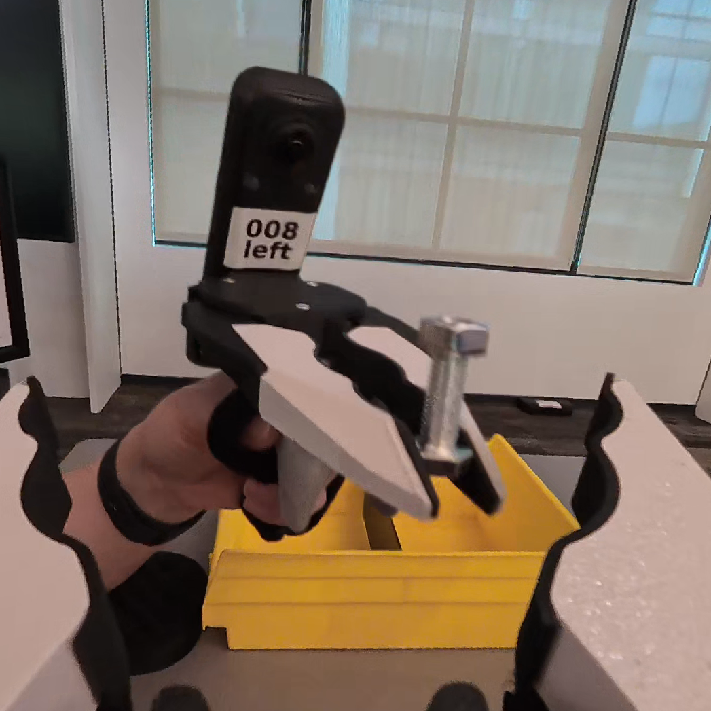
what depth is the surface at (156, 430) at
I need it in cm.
Roughly 25.5 centimetres.

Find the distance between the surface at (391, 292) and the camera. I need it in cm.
About 297.3 centimetres.

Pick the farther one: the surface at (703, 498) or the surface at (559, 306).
The surface at (559, 306) is further.

